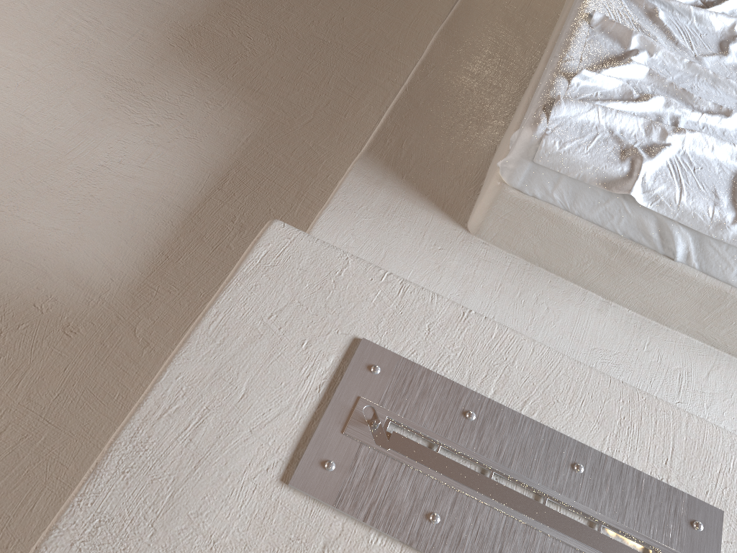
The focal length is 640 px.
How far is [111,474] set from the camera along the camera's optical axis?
0.98m

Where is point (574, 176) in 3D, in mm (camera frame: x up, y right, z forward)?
(242, 504, 1560)

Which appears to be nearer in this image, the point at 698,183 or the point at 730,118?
the point at 698,183

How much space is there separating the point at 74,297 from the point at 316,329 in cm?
91

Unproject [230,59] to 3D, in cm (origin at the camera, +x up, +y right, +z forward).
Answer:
(81, -52, 240)

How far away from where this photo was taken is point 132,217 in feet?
6.33

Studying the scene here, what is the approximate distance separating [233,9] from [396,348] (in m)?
1.92

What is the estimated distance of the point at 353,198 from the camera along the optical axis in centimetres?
187

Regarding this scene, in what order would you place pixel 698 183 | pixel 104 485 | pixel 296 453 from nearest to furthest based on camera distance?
pixel 104 485 → pixel 296 453 → pixel 698 183

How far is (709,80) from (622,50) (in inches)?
10.0

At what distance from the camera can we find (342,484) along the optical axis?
103 cm

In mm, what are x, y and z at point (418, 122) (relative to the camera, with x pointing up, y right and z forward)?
(501, 165, 2101)

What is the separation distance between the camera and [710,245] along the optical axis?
1.57m

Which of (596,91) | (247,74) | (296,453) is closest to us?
(296,453)

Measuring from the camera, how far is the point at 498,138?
2.12 meters

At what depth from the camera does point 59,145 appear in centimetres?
203

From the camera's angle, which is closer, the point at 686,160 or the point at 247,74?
the point at 686,160

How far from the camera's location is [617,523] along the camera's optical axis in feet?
3.53

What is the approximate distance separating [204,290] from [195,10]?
130 centimetres

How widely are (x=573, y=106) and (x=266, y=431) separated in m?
1.09

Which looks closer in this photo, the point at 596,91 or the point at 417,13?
the point at 596,91

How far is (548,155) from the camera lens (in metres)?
1.55

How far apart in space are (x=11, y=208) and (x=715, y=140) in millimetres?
1934
